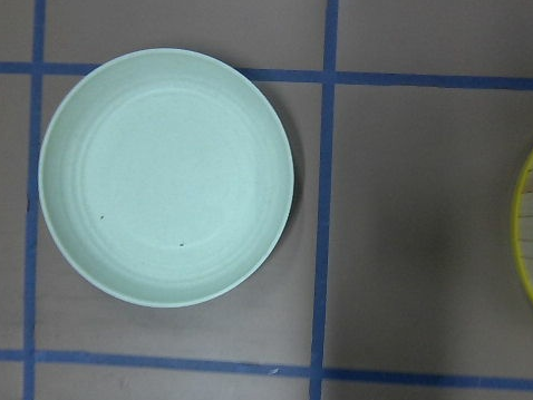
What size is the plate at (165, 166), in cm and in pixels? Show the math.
Real size ≈ 19.9 cm
Opposite edges: (166, 49), (166, 305)
Apparent size = 305 − 49 = 256 px
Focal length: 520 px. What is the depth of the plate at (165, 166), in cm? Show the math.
Depth = focal length × real size / apparent size = 520 × 19.9 / 256 = 40.4 cm
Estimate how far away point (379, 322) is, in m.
0.417
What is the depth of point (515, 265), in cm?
41.0
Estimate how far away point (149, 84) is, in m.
0.413
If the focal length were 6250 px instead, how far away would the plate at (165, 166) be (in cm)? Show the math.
Depth = focal length × real size / apparent size = 6250 × 19.9 / 256 = 485.8 cm
